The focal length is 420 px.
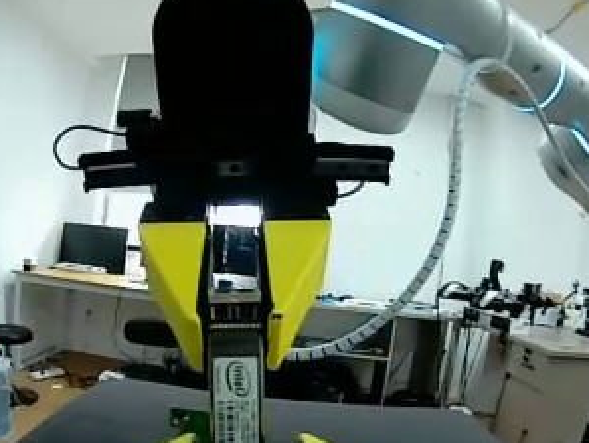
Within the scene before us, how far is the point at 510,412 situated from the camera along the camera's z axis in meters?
1.757

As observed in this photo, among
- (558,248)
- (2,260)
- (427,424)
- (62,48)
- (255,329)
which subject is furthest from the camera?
(558,248)

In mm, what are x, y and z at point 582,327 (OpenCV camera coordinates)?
(2136, 667, 2447)

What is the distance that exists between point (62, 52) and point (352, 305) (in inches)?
114.24

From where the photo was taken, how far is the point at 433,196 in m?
3.174

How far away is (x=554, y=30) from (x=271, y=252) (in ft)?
9.182

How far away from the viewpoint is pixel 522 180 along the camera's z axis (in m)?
3.057

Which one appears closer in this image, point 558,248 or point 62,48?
point 62,48

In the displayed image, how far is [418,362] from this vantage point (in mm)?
2765

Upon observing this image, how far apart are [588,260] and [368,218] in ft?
6.638

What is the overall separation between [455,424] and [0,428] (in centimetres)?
194.3

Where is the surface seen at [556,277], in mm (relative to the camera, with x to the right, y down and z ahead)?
(2195, 377, 2951)

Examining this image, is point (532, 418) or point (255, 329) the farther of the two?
point (532, 418)

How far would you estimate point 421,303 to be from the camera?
2.839m

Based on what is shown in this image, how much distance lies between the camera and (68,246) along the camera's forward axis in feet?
10.057

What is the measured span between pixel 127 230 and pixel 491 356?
2764 millimetres

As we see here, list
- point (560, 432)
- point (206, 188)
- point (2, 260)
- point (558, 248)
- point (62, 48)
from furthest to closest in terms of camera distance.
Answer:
1. point (558, 248)
2. point (62, 48)
3. point (2, 260)
4. point (560, 432)
5. point (206, 188)

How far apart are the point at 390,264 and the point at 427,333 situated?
595 millimetres

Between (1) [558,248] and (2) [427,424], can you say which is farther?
(1) [558,248]

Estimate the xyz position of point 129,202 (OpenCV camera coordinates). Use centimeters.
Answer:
(-135.9, -18.2, 326.9)

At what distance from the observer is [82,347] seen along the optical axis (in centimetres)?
300.9

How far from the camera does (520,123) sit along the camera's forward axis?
309.7 centimetres

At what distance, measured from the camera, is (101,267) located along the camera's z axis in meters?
3.047
